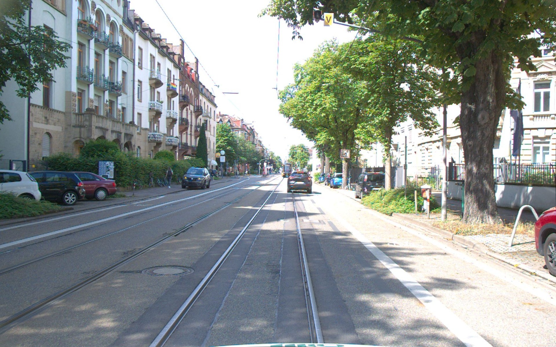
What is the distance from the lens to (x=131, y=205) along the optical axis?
20640 millimetres

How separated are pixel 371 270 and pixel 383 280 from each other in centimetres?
67

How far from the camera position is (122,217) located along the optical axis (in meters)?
15.4

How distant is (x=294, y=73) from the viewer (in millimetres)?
59613

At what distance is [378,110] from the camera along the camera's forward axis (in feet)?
79.4

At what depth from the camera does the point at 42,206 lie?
53.0ft

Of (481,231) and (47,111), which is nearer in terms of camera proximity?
(481,231)

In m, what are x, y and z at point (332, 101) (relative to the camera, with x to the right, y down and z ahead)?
(4.08, -5.41, 38.37)

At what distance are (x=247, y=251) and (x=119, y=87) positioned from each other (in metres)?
38.0

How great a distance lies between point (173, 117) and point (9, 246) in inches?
2372

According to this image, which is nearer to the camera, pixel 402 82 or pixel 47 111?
pixel 402 82

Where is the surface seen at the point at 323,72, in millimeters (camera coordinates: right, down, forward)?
(3529, -8163, 40736)

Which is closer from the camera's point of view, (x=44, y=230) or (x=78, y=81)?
(x=44, y=230)

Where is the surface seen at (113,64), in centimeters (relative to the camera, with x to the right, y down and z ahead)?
(-1587, -949, 4388)

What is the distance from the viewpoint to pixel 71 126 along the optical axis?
35102 millimetres

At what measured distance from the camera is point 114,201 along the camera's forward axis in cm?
2317

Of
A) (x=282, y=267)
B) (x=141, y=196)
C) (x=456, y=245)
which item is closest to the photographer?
(x=282, y=267)

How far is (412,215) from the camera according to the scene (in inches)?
668

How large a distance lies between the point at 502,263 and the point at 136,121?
4688cm

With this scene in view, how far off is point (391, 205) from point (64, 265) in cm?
1416

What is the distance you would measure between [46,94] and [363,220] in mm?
26718

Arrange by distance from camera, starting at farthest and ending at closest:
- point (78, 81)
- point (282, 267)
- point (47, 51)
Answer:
point (78, 81), point (47, 51), point (282, 267)

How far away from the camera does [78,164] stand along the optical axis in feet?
98.7
